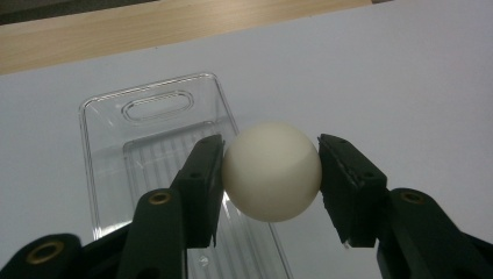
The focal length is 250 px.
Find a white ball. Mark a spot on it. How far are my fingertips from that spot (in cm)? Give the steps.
Where the fingertips would meet: at (268, 156), depth ≈ 11.4 cm
White ball: at (270, 171), depth ≈ 8.6 cm
Ahead = object depth − fingertip depth = 8.6 − 11.4 = -2.8 cm
Right of the fingertips ≈ -0.2 cm
Down from the fingertips ≈ 0.3 cm
Distance = √(ahead² + right² + down²) = √((-2.8)² + (-0.2)² + 0.3²) = 2.8 cm
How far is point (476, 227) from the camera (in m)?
0.239
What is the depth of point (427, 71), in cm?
31.0
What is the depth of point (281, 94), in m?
0.279
